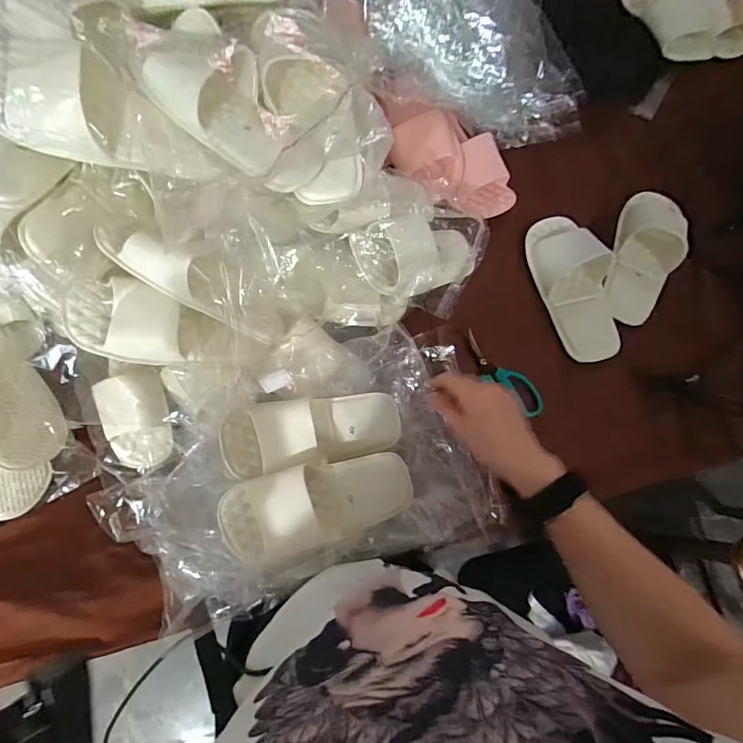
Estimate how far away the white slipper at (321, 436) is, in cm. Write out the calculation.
Edge pixels: (220, 448), (399, 413)
True size across the view ≈ 23.2 cm
Size in the image = √((399 − 220)² + (448 − 413)²) = 182 px
Focal length ≈ 420 px
Depth = focal length × true size / size in the image = 420 × 23.2 / 182 = 53.5 cm
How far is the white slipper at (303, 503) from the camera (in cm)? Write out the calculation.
Edge pixels: (221, 536), (409, 473)
True size across the view ≈ 23.6 cm
Size in the image = √((409 − 221)² + (536 − 473)²) = 198 px
Depth = focal length × true size / size in the image = 420 × 23.6 / 198 = 50.1 cm
